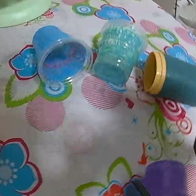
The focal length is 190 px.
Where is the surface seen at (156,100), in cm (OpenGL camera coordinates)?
(9.1, -0.1, -28.3)

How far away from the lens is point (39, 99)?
253 millimetres

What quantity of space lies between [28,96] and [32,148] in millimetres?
79

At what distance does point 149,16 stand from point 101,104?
0.296m

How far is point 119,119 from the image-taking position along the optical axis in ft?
0.840

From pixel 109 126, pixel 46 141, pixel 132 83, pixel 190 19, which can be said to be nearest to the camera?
pixel 46 141

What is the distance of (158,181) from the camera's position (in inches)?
6.64

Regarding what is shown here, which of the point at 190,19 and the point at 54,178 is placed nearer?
the point at 54,178

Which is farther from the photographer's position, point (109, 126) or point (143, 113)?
point (143, 113)

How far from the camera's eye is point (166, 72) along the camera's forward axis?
24.7 cm

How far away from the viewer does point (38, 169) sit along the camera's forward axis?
0.664 ft

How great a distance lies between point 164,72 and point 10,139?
0.743ft

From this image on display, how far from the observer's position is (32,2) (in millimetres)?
362

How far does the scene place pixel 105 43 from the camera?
0.259m

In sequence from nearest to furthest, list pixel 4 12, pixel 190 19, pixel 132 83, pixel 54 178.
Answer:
1. pixel 54 178
2. pixel 132 83
3. pixel 4 12
4. pixel 190 19

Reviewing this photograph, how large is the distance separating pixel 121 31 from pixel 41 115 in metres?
0.164

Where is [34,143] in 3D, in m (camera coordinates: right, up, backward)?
(-0.079, -0.057, -0.219)

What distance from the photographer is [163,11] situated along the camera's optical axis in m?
0.457

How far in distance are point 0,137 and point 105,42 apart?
196mm

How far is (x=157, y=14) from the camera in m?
0.438

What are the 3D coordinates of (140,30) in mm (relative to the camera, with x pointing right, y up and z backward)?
(96, 147, -378)

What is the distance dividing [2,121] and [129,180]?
0.611ft

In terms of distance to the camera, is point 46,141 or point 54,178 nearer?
point 54,178
